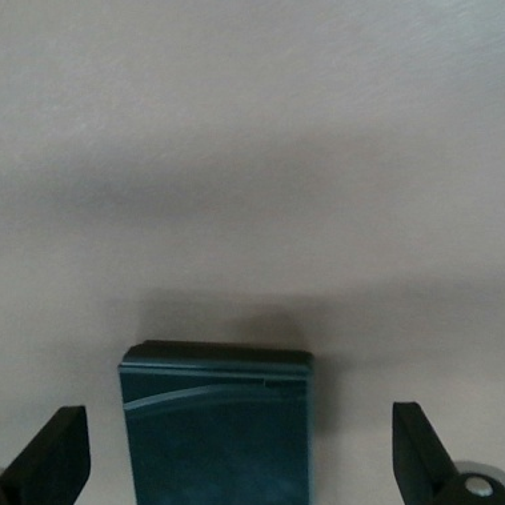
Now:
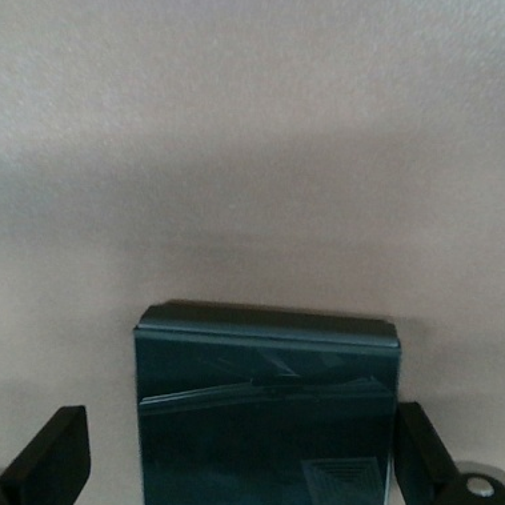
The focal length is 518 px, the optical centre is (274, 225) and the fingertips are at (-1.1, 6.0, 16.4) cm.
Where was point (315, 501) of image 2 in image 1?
[262, 491]
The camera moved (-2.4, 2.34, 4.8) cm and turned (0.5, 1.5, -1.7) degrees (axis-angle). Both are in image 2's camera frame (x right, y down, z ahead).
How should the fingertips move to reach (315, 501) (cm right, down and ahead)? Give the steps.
Same point in image 1: (262, 491)
Lens distortion: small
Corrected for the turn = (262, 491) rotated by (-0.5, -1.5, 1.7) degrees = (240, 496)
Shift in x = 240 − 315 = -75 px
Pixels from centre = 240 − 274 = -34 px
Depth = (focal length × move right − pixels from centre × move ahead) ÷ shift = (518 × (-2.4) − (-34) × 4.8) ÷ (-75) = (-1243.2 − (-163.2)) ÷ (-75) = -1080 ÷ (-75) = 14.4 cm
Right of the camera = (x − centre x) × depth ÷ focal length = (315 − 274) × 14.4 ÷ 518 = 1.1 cm
Down from the camera = (y − centre y) × depth ÷ focal length = (501 − 225) × 14.4 ÷ 518 = 7.7 cm
Offset = (right, down, depth) − fingertips = (1.1, 7.7, 14.4) − (-1.1, 6.0, 16.4) = (2.2, 1.7, -2.0) cm
Would the fingertips close on that exact spot? maybe
